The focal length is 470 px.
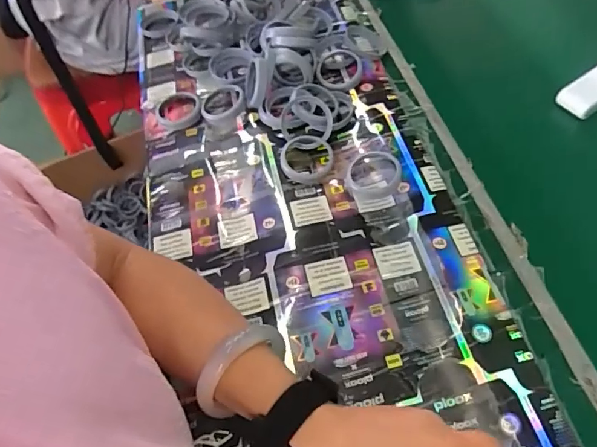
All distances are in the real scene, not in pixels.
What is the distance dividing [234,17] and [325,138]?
0.904 ft

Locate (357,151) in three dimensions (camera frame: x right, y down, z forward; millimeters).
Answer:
(67, -82, 527)

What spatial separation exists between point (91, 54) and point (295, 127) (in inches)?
29.29

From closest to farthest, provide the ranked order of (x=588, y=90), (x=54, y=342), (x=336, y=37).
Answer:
(x=54, y=342) → (x=588, y=90) → (x=336, y=37)

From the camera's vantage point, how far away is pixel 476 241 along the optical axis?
1.441ft

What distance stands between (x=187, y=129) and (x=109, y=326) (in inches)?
15.61

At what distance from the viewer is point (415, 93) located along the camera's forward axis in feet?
1.915

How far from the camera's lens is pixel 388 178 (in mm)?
500

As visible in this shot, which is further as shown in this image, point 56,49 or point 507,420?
point 56,49

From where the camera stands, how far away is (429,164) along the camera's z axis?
0.499 metres

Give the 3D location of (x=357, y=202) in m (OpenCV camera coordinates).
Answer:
(0.062, -0.023, 0.489)

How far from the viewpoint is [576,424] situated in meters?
0.343

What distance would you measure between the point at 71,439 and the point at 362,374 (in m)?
0.246

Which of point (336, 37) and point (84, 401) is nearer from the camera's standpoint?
point (84, 401)

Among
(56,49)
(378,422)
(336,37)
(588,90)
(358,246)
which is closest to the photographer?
(378,422)

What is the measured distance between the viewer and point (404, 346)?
40.1 cm

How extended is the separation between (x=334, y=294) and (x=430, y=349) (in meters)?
0.098

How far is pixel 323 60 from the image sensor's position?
63.3cm

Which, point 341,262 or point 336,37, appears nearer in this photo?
point 341,262

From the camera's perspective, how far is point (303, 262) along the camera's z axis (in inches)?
17.95

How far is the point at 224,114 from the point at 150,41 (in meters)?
0.236

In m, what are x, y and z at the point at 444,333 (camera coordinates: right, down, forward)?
(0.127, 0.095, 0.401)

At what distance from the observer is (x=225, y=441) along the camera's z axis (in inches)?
14.58
